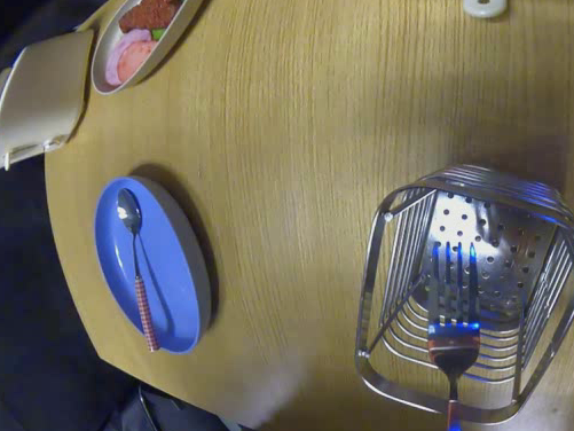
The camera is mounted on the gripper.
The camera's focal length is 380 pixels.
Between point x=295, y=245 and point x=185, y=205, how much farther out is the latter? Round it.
7cm
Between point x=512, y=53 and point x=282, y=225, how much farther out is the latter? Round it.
12cm
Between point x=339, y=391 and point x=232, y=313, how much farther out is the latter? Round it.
5cm
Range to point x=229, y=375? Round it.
40cm
